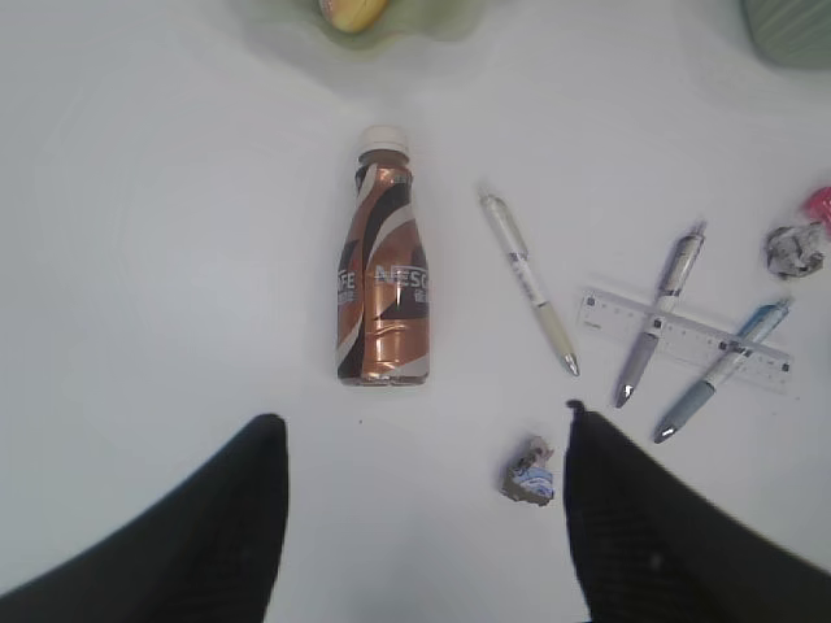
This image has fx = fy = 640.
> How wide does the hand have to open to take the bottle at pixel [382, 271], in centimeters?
around 5.0 centimeters
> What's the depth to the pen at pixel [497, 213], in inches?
around 17.3 inches
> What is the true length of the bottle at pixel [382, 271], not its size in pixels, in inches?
around 6.4 inches
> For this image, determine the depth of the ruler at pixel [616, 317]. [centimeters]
around 45.1 centimeters
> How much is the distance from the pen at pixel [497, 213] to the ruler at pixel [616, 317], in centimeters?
around 11.2 centimeters
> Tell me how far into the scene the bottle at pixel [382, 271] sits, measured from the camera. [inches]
around 14.8 inches
